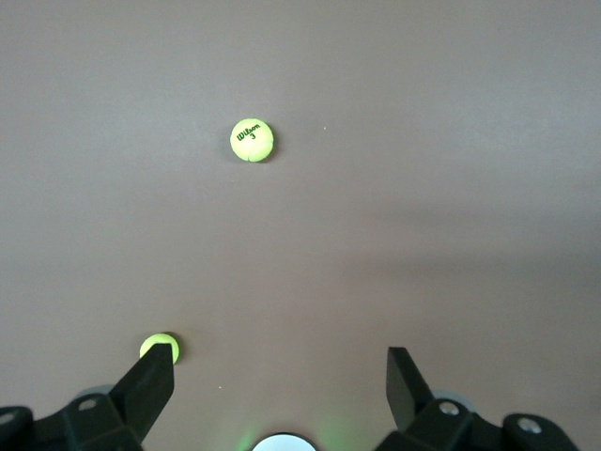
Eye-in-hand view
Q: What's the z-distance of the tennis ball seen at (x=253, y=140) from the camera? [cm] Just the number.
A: 56.9
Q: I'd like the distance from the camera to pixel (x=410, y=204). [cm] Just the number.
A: 64.0
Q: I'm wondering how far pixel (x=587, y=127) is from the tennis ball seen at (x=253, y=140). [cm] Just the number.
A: 56.3
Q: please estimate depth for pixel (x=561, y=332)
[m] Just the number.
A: 0.677
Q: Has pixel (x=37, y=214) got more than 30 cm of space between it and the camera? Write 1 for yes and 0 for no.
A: 1
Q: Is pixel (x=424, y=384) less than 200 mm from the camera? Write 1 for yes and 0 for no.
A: 1
